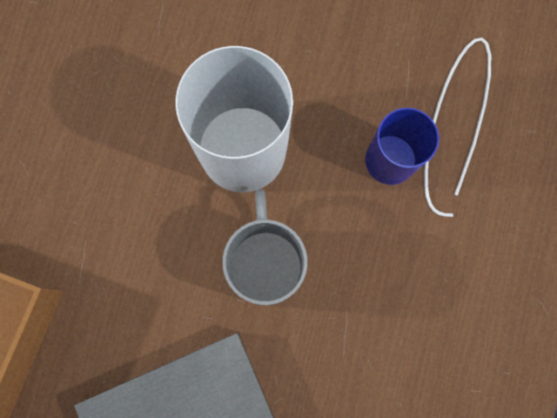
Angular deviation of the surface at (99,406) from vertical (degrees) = 90
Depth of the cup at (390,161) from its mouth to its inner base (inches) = 3.5
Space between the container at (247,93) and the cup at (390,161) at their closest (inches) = 3.3
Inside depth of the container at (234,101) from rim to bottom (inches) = 6.2
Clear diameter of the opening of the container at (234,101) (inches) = 3.8
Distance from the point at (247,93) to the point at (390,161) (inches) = 6.5
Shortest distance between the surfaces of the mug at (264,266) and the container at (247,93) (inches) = 0.3
